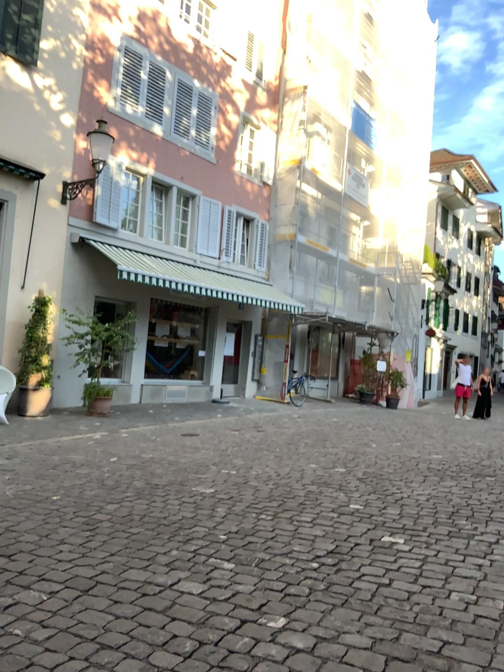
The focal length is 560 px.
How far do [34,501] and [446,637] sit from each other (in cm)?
322

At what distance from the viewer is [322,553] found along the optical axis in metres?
3.44

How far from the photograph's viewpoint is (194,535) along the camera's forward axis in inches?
148

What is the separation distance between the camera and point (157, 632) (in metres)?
2.46

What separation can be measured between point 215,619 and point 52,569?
113 centimetres

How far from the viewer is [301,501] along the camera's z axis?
4570 mm

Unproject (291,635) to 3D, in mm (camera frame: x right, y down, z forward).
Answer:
(175, 1324, 2420)

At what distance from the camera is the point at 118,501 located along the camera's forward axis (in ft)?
14.6

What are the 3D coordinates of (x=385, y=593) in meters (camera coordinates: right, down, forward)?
(0.69, 1.36, 2.88)

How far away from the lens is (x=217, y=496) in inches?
184

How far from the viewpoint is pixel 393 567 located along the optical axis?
128 inches

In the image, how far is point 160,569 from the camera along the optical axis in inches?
125

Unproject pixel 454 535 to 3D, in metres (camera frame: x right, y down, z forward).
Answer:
(1.39, 1.42, 3.85)

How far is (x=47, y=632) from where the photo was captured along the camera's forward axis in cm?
248
